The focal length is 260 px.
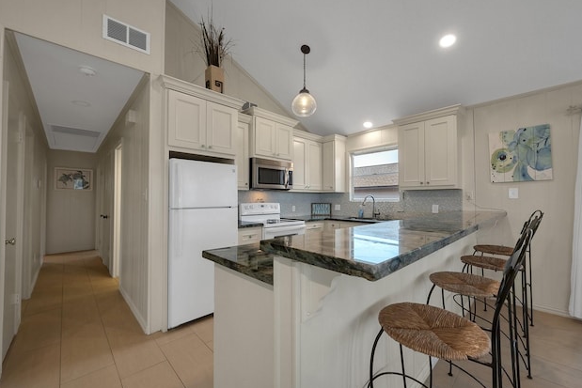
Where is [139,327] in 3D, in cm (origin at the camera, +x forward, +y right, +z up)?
(243, -145, -128)

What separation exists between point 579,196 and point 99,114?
5441mm

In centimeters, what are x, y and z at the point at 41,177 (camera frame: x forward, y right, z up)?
(455, -448, 31)

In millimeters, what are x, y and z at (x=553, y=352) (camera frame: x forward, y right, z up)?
(2078, 2103, -1273)

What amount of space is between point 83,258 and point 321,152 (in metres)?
5.27

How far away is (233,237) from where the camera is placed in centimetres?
282

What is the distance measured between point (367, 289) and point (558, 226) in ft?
9.54

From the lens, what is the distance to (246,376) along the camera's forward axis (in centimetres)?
111

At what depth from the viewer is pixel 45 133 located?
4256 millimetres

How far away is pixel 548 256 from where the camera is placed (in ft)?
9.22

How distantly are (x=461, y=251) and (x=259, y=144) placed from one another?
271 cm

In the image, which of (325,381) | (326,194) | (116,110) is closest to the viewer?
(325,381)

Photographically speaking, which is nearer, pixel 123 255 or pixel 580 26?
pixel 580 26

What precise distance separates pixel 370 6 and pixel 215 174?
231 cm

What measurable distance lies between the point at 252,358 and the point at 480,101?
374 cm

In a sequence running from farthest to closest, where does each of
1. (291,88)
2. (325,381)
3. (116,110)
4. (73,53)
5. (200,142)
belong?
(291,88) → (116,110) → (200,142) → (73,53) → (325,381)

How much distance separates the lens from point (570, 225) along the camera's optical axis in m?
2.67

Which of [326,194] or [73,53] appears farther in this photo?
[326,194]

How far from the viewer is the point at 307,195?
493 cm

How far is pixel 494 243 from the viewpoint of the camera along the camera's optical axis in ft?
10.3

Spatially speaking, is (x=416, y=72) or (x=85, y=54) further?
(x=416, y=72)

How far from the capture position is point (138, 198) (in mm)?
2663

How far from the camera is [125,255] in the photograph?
311 cm
